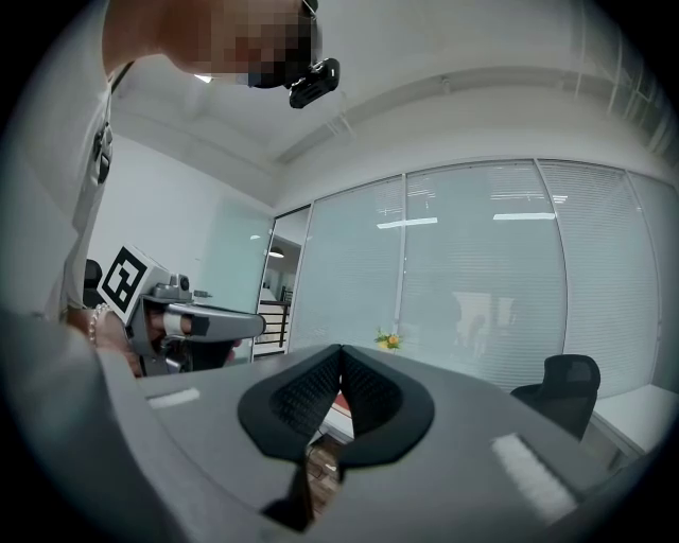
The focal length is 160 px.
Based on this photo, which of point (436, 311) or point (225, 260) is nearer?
point (436, 311)

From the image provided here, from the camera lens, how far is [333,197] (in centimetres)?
174.2

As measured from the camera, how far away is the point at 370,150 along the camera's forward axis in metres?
1.603

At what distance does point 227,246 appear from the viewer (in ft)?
6.370

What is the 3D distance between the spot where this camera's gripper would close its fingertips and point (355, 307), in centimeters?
116.6

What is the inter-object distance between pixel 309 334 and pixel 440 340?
1.108 m

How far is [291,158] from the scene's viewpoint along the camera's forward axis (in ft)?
8.736

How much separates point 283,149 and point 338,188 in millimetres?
1641

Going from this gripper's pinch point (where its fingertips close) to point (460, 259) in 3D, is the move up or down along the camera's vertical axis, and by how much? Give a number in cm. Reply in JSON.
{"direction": "up", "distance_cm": 9.8}

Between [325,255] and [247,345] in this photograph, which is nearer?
[325,255]

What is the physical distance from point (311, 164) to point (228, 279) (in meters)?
2.130

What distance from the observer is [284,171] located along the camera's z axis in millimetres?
2821

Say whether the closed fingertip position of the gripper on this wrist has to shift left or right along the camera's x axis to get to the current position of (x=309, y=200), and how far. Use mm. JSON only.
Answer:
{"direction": "left", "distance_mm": 420}

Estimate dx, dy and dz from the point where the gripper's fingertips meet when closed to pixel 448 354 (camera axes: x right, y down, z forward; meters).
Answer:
(0.649, 0.480, 0.678)

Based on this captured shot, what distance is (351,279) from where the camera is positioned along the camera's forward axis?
1323 mm

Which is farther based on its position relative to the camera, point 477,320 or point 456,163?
point 456,163

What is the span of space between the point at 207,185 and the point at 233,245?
3.117ft

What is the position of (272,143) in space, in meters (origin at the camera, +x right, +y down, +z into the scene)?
(-1.205, -2.135, 2.250)

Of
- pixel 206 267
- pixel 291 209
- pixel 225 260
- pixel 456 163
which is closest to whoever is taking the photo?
pixel 456 163

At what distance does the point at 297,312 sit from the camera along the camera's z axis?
5.249ft

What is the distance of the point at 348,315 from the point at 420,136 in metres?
1.865

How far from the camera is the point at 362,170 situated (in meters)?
1.592

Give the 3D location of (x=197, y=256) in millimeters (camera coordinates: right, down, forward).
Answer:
(-1817, -129, 1623)

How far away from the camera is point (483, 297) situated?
2.467 ft

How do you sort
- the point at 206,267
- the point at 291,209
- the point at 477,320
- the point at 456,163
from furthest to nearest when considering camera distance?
the point at 291,209 > the point at 206,267 > the point at 456,163 > the point at 477,320

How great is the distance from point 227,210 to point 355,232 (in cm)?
189.6

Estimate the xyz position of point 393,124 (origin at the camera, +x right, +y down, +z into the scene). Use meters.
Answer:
(0.622, -1.711, 1.503)
